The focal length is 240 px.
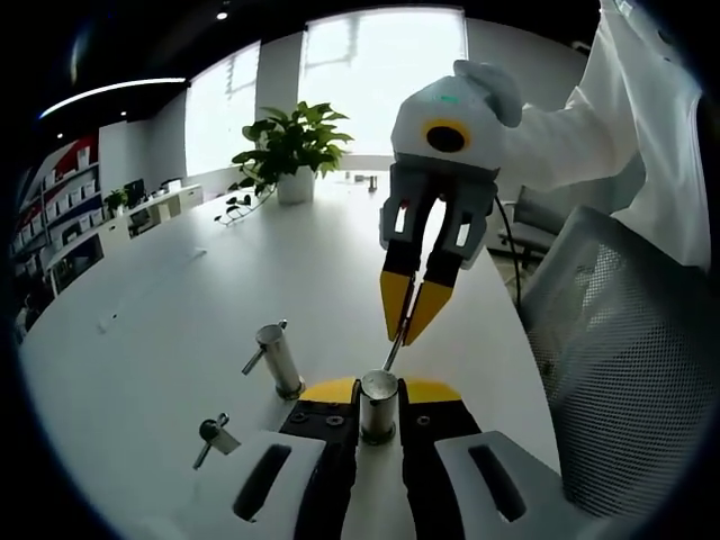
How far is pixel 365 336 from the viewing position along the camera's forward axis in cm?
23.6

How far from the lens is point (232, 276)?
0.332 metres

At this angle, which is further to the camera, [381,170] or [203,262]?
[381,170]

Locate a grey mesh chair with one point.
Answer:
(619, 370)

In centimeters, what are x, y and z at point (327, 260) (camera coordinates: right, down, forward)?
(-7.7, -2.3, 38.3)

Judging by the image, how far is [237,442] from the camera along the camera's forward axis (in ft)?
0.310

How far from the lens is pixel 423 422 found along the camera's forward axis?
6.9cm

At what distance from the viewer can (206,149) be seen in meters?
2.539

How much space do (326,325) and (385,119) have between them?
2.319m

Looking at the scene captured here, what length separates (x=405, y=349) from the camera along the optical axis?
0.221 metres

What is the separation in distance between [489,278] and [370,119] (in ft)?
7.407

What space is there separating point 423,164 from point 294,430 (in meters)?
0.168

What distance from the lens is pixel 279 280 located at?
0.324 meters

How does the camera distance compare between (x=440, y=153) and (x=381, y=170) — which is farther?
(x=381, y=170)

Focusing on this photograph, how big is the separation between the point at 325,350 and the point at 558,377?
24.7 centimetres

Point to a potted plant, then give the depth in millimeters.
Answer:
(291, 146), 644 millimeters

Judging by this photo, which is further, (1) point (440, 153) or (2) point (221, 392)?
(2) point (221, 392)

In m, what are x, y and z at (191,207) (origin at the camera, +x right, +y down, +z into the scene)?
(-2.300, -0.844, 2.248)

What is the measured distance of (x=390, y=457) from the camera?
0.422ft
